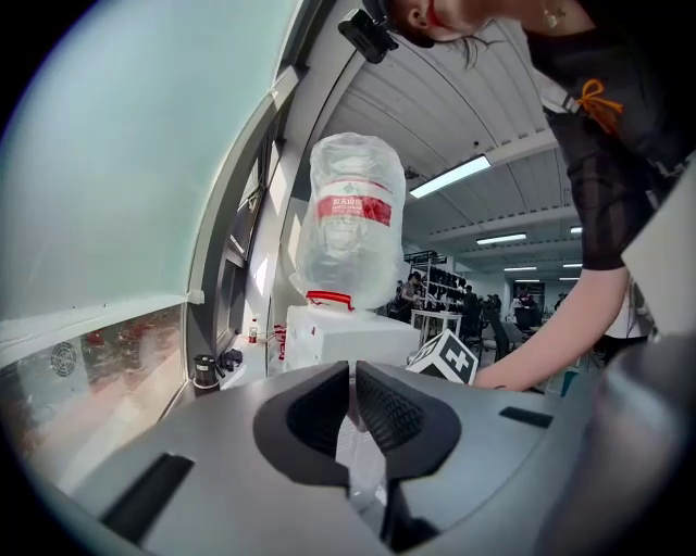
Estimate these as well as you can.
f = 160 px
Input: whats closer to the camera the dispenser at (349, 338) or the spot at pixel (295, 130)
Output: The dispenser at (349, 338).
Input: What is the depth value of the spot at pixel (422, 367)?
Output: Roughly 17 cm.
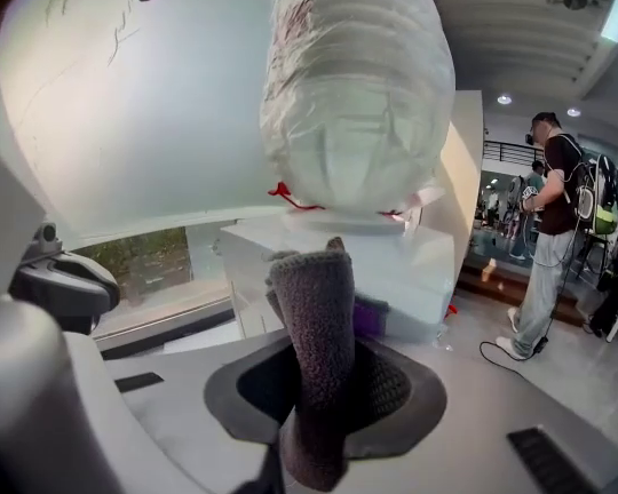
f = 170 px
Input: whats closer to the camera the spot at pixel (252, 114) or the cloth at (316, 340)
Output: The cloth at (316, 340).
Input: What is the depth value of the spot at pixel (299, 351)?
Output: Roughly 7 cm.
